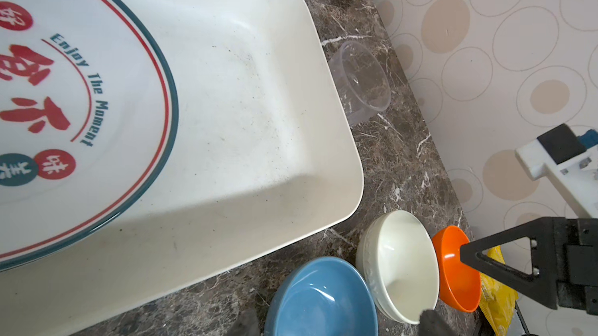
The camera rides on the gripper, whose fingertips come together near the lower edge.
### How far does the hand have to reach forward to get level with the top plate at pixel (69,97)? Answer in inches.
4.8 inches

### Where does the white plate at pixel (260,178) sit, left or right, with respect to the gripper?
left

### How much left-right adjustment before the fingers are lined up with the blue bowl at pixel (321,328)? Answer in inches.
left by 0.5 inches

### Distance from the jaw tips to the white plate at pixel (260,178) along the approach axis? Answer in inches.
7.2 inches

### Please say whether the top plate at pixel (69,97) lies to the right of the robot's hand.
nope

### What is the forward (approach-axis) distance from the jaw tips to the blue bowl? Answer in inches.
4.3 inches

